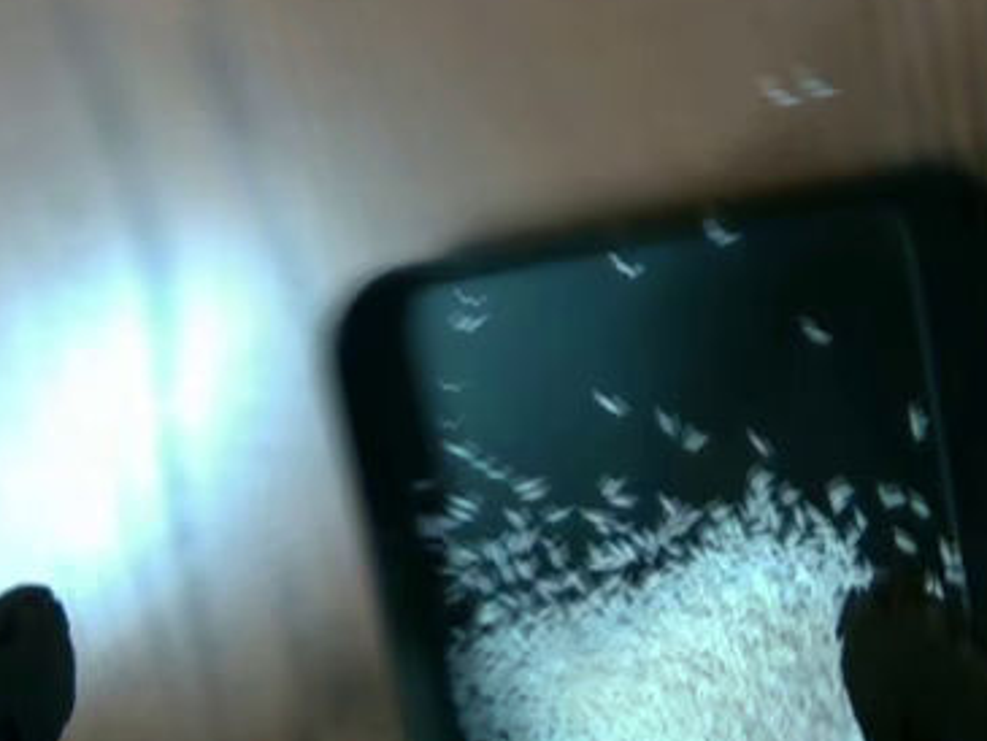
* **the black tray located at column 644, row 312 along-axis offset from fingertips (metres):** 0.176
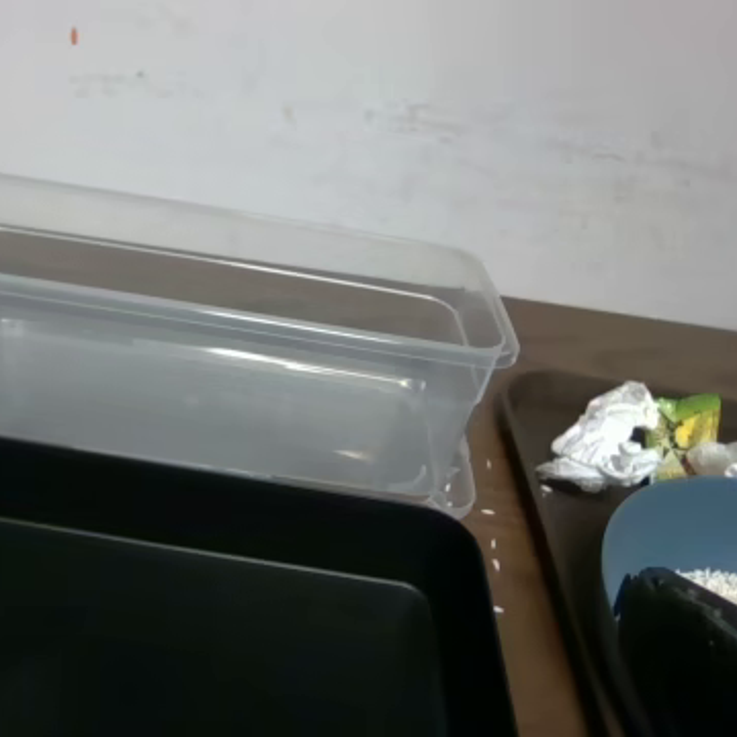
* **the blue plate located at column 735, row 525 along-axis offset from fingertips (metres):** 0.194
